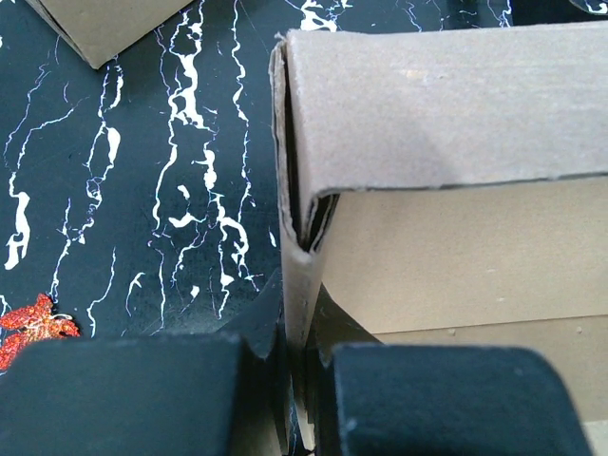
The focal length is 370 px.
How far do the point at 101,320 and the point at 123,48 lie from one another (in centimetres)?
19.8

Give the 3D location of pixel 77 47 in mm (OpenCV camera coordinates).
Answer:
(-156, -126, 251)

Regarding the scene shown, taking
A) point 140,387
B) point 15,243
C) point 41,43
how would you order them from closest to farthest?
point 140,387 → point 15,243 → point 41,43

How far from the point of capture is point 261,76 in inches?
10.74

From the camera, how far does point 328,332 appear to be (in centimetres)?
7.8

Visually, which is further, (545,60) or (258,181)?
(258,181)

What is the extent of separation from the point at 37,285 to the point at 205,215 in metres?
0.12

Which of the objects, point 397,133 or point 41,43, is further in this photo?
point 41,43

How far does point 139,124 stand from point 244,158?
80mm

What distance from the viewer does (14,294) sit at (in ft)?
0.76

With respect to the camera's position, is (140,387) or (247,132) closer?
(140,387)

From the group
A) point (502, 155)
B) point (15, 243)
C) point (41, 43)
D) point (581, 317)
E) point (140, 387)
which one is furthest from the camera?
point (41, 43)

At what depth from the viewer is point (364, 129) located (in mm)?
65

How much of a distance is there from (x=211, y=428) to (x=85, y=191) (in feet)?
0.87

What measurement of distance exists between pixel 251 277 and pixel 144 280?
0.07 meters

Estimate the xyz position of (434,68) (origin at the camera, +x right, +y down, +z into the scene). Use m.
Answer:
(0.026, -0.033, 0.075)

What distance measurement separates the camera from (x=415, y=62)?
77 mm

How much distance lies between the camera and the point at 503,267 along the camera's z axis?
0.17 meters

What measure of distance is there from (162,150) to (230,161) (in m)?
0.05

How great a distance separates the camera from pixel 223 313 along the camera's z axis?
23.1 cm

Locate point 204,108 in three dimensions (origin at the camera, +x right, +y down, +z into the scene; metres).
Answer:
(-0.072, -0.088, 0.266)

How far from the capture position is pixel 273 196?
0.821 ft

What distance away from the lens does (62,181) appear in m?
0.25
